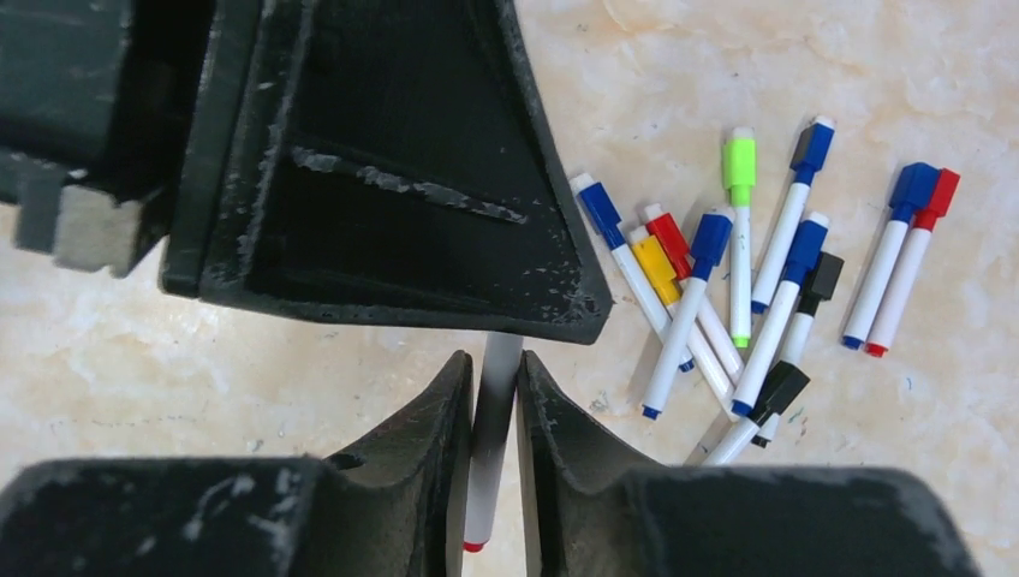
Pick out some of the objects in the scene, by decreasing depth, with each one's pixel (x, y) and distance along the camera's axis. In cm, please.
- blue marker: [916, 183]; 26.7 cm
- blue marker: [814, 144]; 26.7 cm
- green marker: [739, 153]; 26.5 cm
- blue marker: [804, 254]; 26.2 cm
- yellow marker: [645, 248]; 25.7 cm
- blue marker: [708, 248]; 25.2 cm

